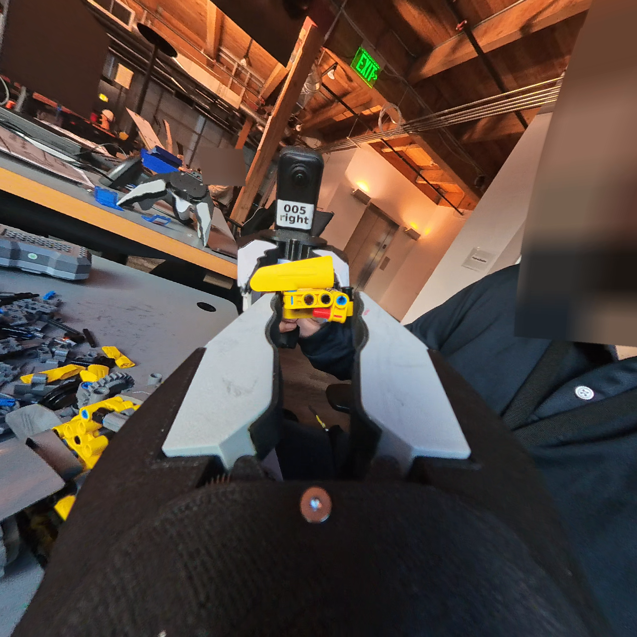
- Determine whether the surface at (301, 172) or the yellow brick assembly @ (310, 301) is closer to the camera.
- The yellow brick assembly @ (310, 301) is closer.
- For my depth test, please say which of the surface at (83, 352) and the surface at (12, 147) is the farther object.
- The surface at (12, 147), it's more distant.
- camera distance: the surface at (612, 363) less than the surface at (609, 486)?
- no
